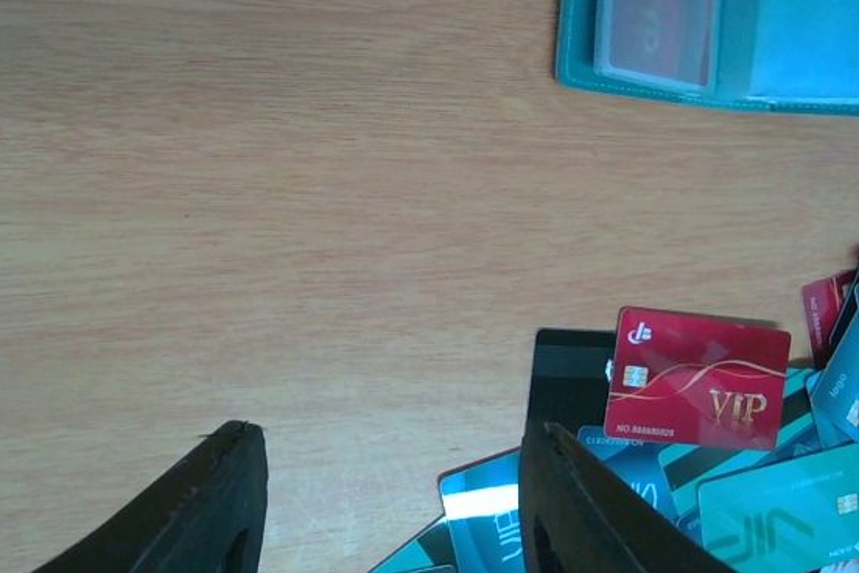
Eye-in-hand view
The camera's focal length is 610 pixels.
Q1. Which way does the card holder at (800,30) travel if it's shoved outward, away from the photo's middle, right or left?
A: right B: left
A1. A

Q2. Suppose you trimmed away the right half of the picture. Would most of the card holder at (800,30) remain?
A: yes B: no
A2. B

